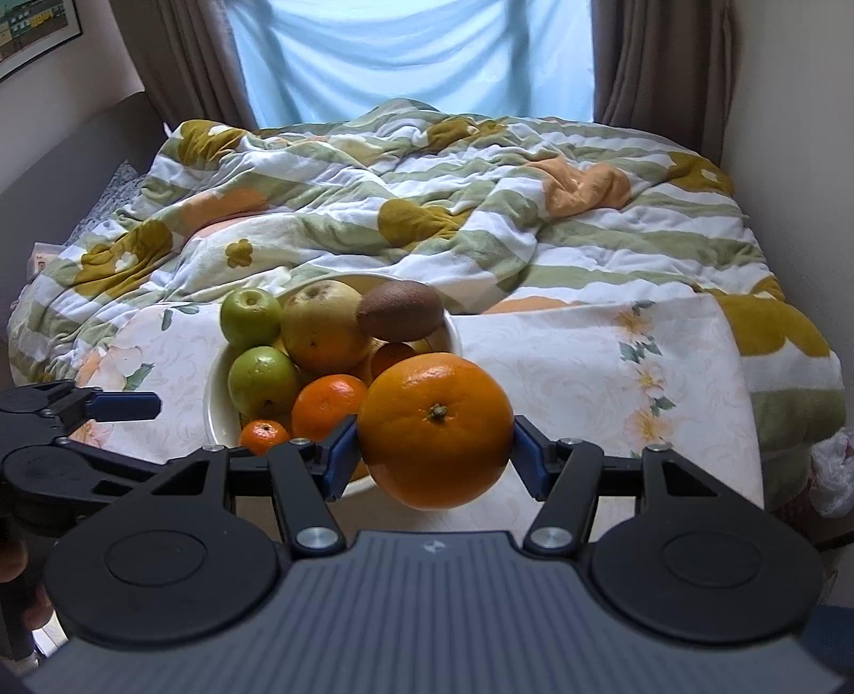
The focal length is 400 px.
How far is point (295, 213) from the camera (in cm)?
71.4
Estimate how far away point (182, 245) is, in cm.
81.6
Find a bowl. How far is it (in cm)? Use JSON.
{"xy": [220, 415], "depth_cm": 25.3}
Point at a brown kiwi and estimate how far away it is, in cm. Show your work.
Location: (398, 312)
Endpoints: (357, 311), (443, 311)
Apparent size = 443 - 357 = 86 px
Actual size ~ 5.6 cm
Distance from the camera = focal length * actual size / apparent size = 400 * 5.6 / 86 = 26.0 cm
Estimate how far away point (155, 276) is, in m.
0.771
